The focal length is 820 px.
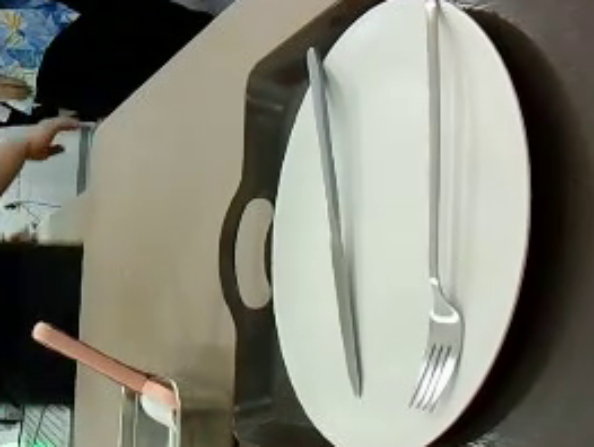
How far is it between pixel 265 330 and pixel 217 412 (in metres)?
0.094

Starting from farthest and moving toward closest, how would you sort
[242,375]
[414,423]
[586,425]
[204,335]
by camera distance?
[204,335]
[242,375]
[414,423]
[586,425]

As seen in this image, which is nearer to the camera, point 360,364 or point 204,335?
point 360,364

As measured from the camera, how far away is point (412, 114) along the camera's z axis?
44.6cm

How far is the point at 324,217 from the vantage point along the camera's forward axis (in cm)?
52.3

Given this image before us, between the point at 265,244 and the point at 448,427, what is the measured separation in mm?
294

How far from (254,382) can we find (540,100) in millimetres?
321

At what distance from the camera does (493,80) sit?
0.380 m

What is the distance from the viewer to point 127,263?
1.019 metres

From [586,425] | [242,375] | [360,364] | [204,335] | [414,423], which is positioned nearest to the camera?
[586,425]

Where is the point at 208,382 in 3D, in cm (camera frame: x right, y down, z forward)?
(-7.9, 14.6, 73.3)

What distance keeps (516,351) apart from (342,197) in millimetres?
172

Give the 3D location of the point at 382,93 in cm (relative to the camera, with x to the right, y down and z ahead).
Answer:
(5.1, -7.6, 47.4)

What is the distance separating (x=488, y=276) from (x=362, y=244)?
0.123 m

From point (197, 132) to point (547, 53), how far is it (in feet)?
1.654

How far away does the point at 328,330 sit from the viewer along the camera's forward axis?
20.02 inches

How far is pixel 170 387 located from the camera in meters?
0.662

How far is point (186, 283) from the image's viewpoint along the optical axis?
81.1 centimetres

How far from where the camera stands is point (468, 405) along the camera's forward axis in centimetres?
37.0

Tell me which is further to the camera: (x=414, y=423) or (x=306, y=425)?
(x=306, y=425)

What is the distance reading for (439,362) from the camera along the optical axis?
15.88 inches

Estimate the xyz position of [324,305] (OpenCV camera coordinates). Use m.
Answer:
(0.018, 0.052, 0.514)

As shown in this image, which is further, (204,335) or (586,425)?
(204,335)
